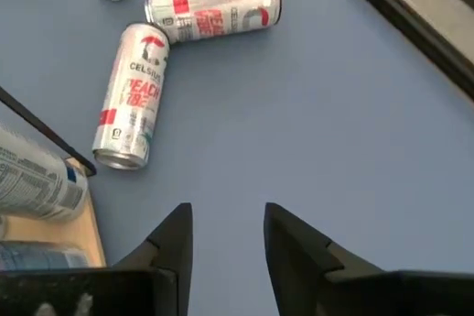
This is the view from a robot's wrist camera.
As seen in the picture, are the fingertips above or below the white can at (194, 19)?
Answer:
Below.
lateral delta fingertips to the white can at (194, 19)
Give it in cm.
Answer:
2.1 cm to the left.
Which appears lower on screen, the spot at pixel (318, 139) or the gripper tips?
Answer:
The gripper tips.
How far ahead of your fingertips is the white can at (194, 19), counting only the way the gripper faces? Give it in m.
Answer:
0.275 m forward.
